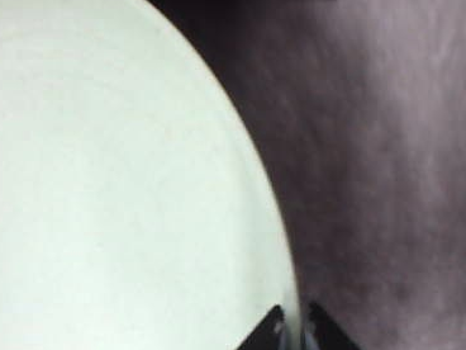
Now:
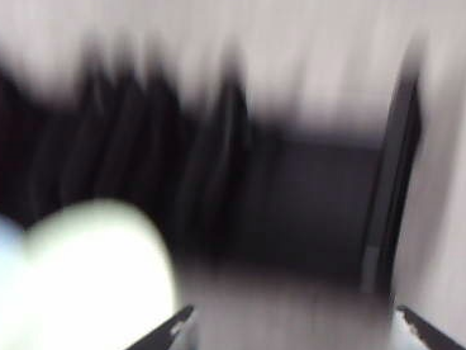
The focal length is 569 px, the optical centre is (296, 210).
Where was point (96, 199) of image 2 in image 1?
out of view
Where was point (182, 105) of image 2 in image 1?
out of view
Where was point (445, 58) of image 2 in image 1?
out of view
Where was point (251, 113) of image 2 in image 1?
out of view
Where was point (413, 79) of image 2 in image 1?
out of view
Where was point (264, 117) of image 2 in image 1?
out of view
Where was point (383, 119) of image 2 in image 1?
out of view
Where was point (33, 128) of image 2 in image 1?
out of view
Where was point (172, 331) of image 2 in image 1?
on the gripper
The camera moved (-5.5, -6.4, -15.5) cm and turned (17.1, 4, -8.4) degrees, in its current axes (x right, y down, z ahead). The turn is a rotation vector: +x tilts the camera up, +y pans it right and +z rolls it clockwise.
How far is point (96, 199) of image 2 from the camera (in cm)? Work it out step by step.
Same point in image 1: out of view, so can't triangulate
Estimated depth ~ 33.8 cm
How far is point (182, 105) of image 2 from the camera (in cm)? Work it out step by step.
Same point in image 1: out of view, so can't triangulate
Estimated depth ~ 37.9 cm
